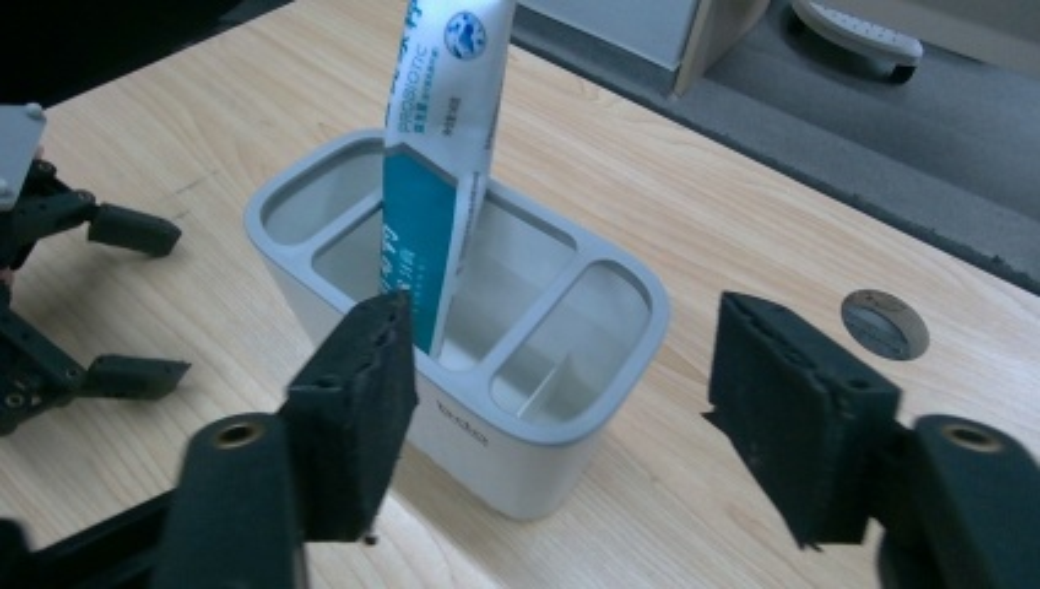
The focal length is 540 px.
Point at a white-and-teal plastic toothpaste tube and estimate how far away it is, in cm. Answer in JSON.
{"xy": [445, 92], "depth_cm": 16.4}
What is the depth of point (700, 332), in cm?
30.4
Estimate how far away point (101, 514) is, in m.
0.235
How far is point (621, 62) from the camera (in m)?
1.461
